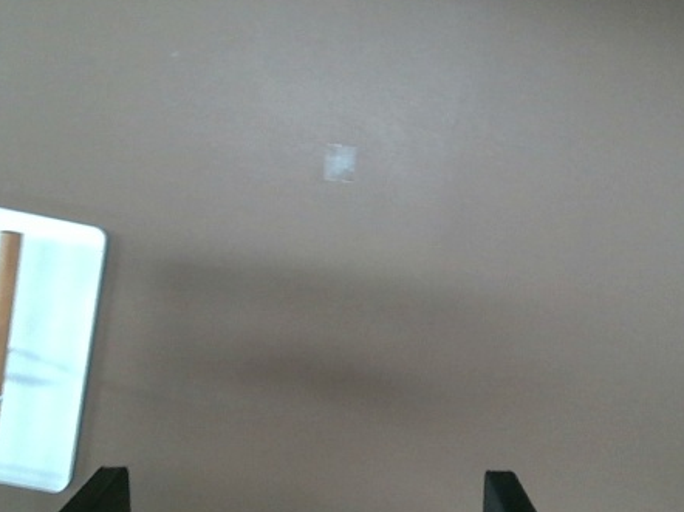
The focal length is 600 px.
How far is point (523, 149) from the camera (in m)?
0.51
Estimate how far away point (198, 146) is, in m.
0.51
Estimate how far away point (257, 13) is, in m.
0.50
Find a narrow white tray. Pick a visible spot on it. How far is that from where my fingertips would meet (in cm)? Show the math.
Where the fingertips would meet: pixel (309, 482), depth: about 16.4 cm
Narrow white tray: pixel (61, 263), depth: about 51.1 cm
Forward = object depth - fingertip depth = 51.1 - 16.4 = 34.7 cm
Right of the fingertips: about -23.4 cm
Down from the fingertips: about -5.5 cm
Straight-line distance = sqrt(forward^2 + right^2 + down^2) = sqrt(34.7^2 + (-23.4)^2 + (-5.5)^2) = 42.2 cm
